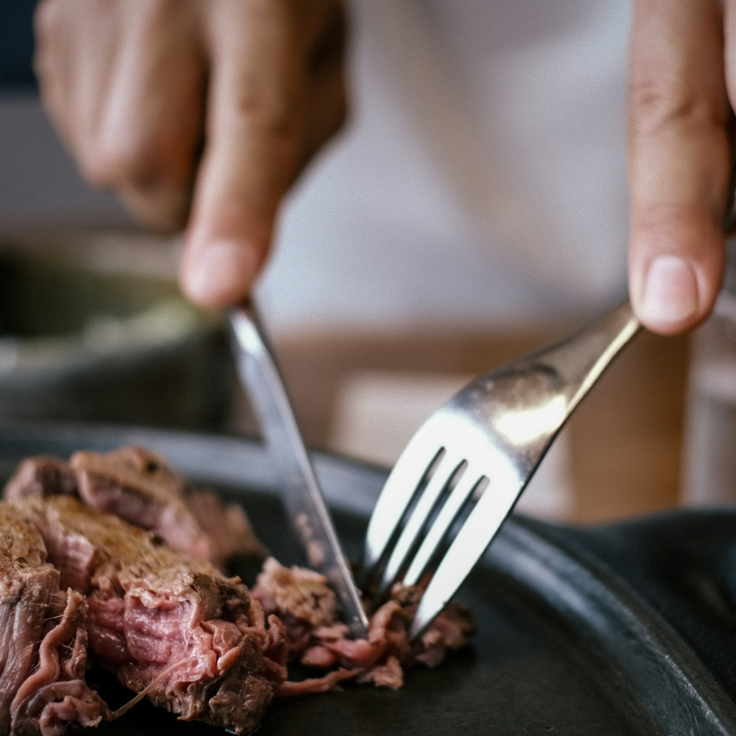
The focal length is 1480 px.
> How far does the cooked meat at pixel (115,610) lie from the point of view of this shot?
Roughly 13.4 inches from the viewpoint.
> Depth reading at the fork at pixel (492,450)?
Estimated at 13.4 inches.
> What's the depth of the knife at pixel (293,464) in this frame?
Looks like 15.3 inches.
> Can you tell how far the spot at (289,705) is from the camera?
Roughly 13.5 inches.
